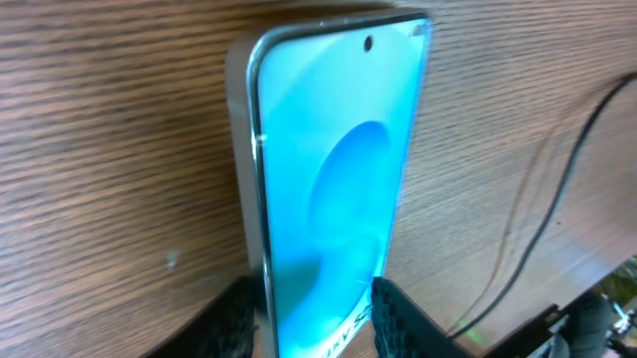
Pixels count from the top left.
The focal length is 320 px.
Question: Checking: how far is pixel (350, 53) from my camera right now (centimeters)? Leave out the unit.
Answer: 8

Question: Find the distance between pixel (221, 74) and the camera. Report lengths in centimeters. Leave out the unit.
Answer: 8

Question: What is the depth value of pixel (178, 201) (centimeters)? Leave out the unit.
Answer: 9

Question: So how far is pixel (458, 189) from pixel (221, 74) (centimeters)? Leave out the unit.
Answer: 13

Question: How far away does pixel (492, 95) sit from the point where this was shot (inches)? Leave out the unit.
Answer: 6

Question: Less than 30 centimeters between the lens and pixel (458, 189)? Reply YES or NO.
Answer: YES

